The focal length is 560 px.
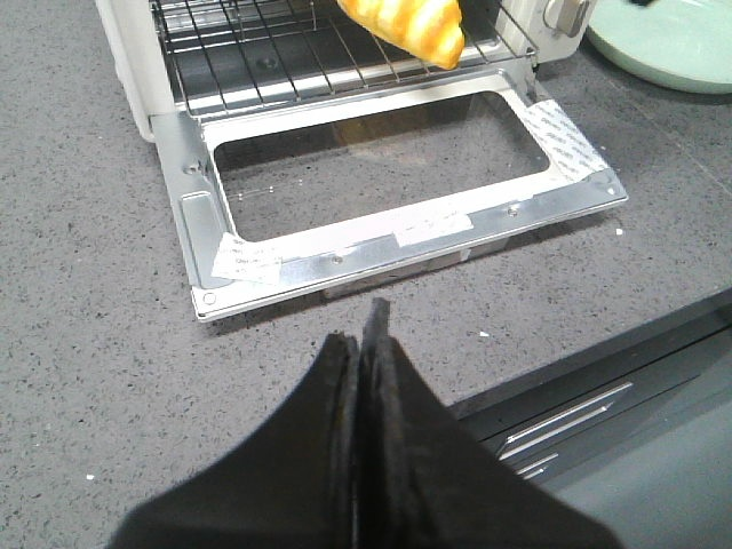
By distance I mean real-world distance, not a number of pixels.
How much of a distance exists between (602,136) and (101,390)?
40.8cm

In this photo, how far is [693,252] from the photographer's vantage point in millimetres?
392

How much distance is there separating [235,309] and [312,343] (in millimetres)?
54

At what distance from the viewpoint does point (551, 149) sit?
0.396m

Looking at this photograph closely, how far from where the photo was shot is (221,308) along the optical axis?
1.003ft

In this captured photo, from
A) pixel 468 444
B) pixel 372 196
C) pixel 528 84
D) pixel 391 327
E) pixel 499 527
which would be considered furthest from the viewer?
pixel 528 84

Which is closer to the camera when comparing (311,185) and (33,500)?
(33,500)

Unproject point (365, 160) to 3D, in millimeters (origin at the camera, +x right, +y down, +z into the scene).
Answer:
(-1, -68, 430)

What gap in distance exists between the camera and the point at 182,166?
14.24 inches

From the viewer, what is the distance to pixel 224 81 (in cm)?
40.9

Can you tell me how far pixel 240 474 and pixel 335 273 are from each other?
0.845 feet

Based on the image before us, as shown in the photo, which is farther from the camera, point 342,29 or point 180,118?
point 342,29

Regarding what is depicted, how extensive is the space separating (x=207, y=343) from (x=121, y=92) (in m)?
0.252

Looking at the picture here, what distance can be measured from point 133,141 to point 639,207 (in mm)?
382

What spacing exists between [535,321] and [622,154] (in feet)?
0.605

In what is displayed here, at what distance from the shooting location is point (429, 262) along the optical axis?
0.361 metres

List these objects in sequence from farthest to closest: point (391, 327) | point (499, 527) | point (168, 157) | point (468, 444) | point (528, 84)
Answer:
1. point (528, 84)
2. point (168, 157)
3. point (391, 327)
4. point (468, 444)
5. point (499, 527)

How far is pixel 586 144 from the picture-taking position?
39.5 centimetres

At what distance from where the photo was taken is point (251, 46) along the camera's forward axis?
43.7cm

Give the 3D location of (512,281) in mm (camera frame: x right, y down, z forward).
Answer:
(96, 22, 368)

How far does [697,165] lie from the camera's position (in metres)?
0.447

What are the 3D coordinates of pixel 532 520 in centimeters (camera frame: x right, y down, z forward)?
(1.7, 2.8, 5.9)

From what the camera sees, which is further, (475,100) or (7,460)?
(475,100)
